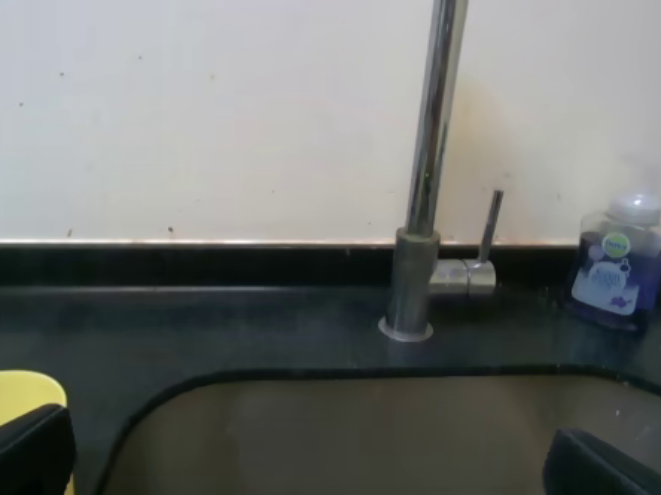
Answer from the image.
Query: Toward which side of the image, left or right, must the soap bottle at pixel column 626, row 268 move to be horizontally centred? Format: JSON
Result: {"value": "left"}
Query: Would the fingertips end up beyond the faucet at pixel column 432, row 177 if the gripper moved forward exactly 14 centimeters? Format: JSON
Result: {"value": false}
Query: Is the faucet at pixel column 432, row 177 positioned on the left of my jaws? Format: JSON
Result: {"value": false}
